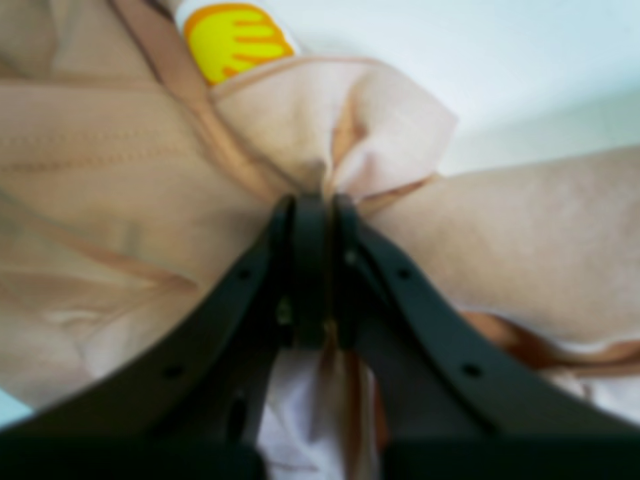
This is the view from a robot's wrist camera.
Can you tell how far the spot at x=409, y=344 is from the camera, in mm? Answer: 69 mm
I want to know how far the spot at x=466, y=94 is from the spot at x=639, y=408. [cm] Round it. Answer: 12 cm
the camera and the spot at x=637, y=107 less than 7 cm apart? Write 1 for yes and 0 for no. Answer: 0
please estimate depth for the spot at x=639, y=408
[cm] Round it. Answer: 12 cm
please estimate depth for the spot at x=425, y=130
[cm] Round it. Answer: 12 cm
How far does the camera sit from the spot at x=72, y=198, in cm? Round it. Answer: 13 cm
